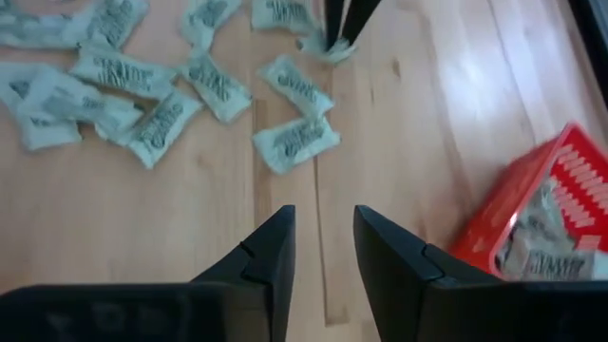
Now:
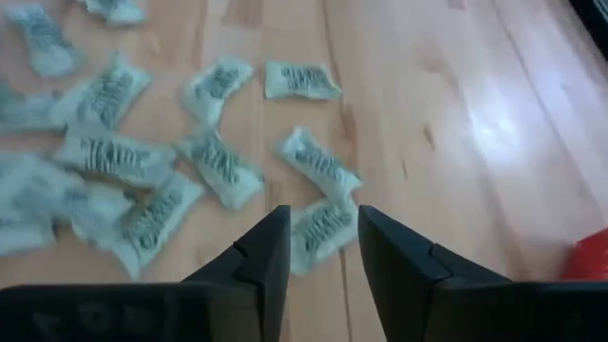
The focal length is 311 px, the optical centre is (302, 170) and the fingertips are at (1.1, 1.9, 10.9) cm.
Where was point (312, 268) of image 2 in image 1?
[291, 170]
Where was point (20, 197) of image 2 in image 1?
[48, 102]
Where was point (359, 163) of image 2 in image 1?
[333, 89]
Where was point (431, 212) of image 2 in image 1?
[392, 133]
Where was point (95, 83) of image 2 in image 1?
[100, 8]
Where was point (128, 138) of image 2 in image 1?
[133, 58]
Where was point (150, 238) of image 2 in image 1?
[159, 139]
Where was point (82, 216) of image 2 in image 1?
[101, 120]
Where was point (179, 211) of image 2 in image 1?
[181, 120]
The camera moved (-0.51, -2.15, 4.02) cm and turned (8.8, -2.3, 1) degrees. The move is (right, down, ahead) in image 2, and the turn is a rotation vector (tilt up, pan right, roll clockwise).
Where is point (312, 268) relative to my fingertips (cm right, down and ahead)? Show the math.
Same point in image 1: (291, 170)
Lens distortion: small
With the camera's turn undone = (291, 170) rotated by (-8.8, 2.3, -1) degrees = (304, 218)
Parallax in y = 218 - 268 = -50 px
Pixels from centre = 218 - 170 = 48 px
Depth = (focal length · move down - pixels from centre · move ahead) / parallax = (311 · (-2.15) - 48 · 4.02) / (-50) = (-668.65 - 192.96) / (-50) = -861.61 / (-50) = 17.2 cm
Right of the camera = (x - centre x) · depth / focal length = (312 - 302) · 17.2 / 311 = 0.6 cm
Down from the camera = (y - centre y) · depth / focal length = (268 - 170) · 17.2 / 311 = 5.4 cm
Offset = (right, down, depth) - fingertips = (0.6, 5.4, 17.2) - (1.1, 1.9, 10.9) = (-0.5, 3.5, 6.3) cm
Between the fingers? no
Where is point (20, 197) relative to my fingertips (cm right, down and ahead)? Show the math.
Same point in image 1: (48, 102)
Lens distortion: small
With the camera's turn undone = (48, 102) rotated by (-8.8, 2.3, -1) degrees = (72, 156)
Parallax in x = 72 - 20 = 52 px
Pixels from centre = 72 - 302 = -230 px
Depth = (focal length · move right - pixels from centre · move ahead) / parallax = (311 · (-0.51) - (-230) · 4.02) / 52 = (-158.61 - (-924.6)) / 52 = 765.99 / 52 = 14.7 cm
Right of the camera ≈ -13.5 cm
Down from the camera ≈ 1.3 cm
Offset = (right, down, depth) - fingertips = (-13.5, 1.3, 14.7) - (1.1, 1.9, 10.9) = (-14.6, -0.6, 3.8) cm
Between the fingers? no
